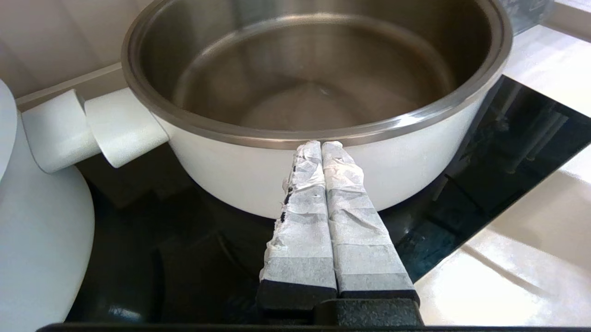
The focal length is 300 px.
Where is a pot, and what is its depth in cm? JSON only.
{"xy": [261, 75], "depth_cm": 35.8}
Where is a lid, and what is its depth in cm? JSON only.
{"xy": [9, 123], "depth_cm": 20.1}
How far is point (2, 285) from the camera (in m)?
0.18
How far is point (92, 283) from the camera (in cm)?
23.7
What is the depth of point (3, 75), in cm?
36.1
